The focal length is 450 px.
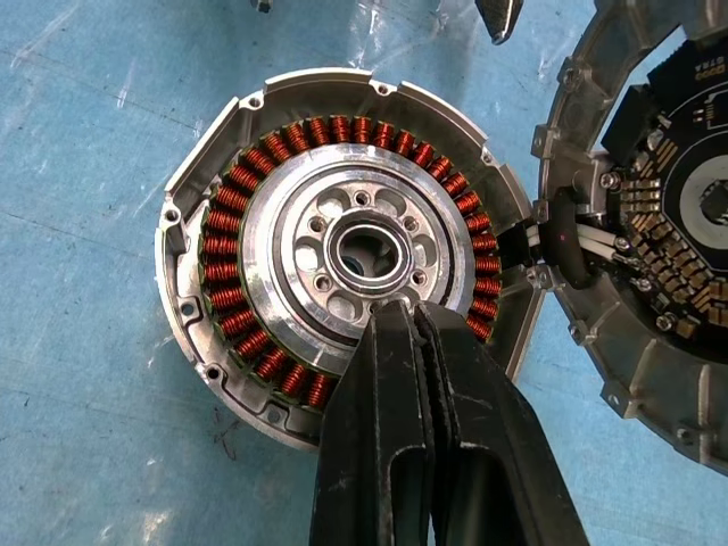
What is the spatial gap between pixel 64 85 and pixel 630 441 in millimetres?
205

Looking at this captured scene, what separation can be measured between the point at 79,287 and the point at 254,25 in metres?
0.098

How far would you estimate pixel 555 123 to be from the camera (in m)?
0.105

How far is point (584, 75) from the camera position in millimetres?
97

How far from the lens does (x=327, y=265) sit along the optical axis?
0.103 m

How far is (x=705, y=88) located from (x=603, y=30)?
0.023 meters

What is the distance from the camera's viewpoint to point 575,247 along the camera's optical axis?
0.103 metres

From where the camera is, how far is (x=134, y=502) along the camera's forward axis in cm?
10.2

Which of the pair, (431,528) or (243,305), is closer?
(431,528)

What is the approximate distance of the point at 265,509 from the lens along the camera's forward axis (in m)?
0.110

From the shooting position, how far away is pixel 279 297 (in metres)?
0.099

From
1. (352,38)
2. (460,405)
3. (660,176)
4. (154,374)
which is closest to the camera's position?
(460,405)

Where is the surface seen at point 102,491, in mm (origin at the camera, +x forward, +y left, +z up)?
(100, 57, -49)

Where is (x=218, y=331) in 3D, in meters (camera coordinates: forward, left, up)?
(0.096, 0.030, -0.012)

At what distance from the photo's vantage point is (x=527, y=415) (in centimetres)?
6.6

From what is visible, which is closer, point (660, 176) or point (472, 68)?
point (660, 176)

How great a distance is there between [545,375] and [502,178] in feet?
0.222

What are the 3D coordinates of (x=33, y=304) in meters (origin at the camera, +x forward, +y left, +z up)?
(0.105, 0.076, -0.007)

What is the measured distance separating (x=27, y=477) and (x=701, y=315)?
0.140 metres

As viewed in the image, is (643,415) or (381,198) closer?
(643,415)

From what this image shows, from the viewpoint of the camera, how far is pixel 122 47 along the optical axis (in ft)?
0.428

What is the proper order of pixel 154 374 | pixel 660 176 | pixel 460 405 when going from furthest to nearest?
pixel 154 374, pixel 660 176, pixel 460 405
